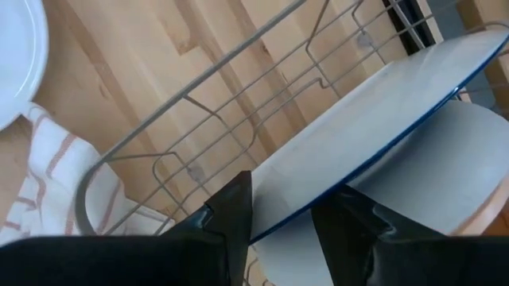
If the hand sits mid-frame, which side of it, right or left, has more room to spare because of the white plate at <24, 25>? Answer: Right.
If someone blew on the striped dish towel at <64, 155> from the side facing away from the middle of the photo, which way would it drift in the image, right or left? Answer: Right.
